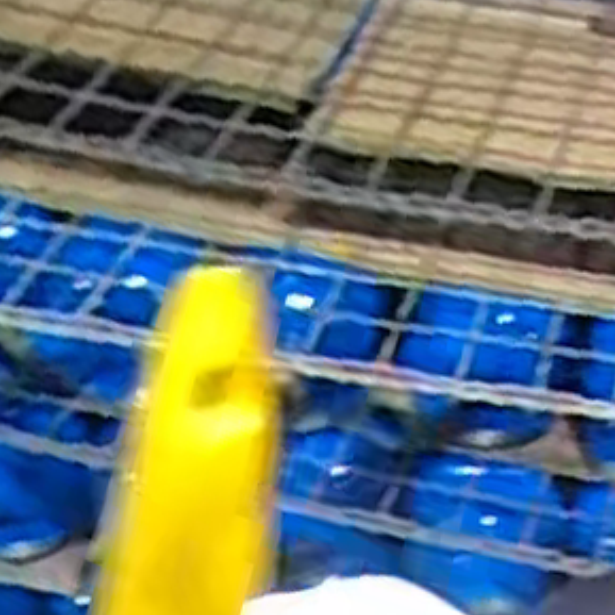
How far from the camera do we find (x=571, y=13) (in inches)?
30.73

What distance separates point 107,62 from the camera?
2.298 feet

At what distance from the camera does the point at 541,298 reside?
735 mm

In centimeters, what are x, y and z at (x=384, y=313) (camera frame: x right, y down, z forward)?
(3.7, 0.3, 71.4)

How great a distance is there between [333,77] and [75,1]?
0.142 meters

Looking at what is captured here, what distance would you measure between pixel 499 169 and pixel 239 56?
14.2 cm

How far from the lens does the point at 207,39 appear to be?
28.79 inches

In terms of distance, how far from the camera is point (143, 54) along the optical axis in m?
0.712

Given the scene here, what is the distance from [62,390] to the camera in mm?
783

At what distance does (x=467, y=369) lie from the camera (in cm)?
68.2

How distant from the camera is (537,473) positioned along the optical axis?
0.756 metres

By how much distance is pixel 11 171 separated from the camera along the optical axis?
0.777m

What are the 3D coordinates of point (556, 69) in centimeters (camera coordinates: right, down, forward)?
(12.2, -11.7, 71.9)

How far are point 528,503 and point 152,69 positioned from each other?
28.3 cm

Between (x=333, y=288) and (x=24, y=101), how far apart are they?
16.8cm

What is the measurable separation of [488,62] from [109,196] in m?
0.204

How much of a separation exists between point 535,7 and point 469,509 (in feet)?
0.883

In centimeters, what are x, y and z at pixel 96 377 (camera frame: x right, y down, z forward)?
(-10.8, 3.7, 77.0)
